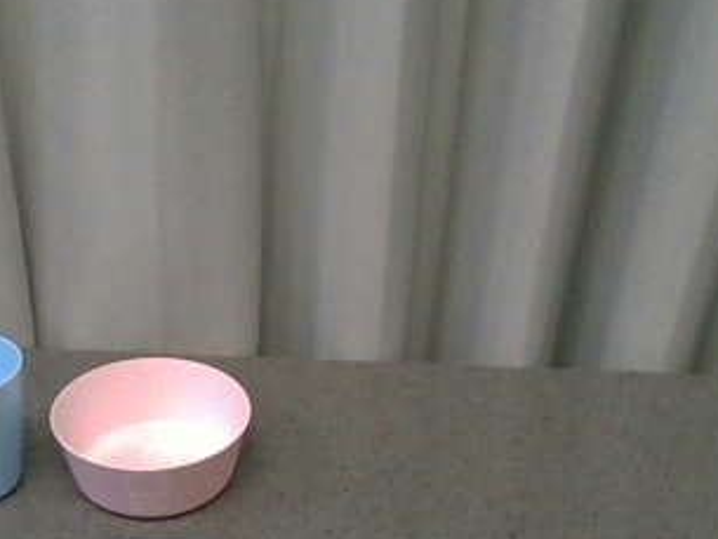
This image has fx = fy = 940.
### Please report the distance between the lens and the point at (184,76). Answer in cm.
Approx. 60.7 centimeters

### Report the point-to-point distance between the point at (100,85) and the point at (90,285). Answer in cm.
Approx. 15.4 centimeters

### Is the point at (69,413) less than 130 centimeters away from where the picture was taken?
Yes

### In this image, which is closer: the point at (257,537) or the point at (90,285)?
The point at (257,537)

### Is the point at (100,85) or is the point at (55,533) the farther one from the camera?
The point at (100,85)

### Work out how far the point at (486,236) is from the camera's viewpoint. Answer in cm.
Approx. 70.7 centimeters

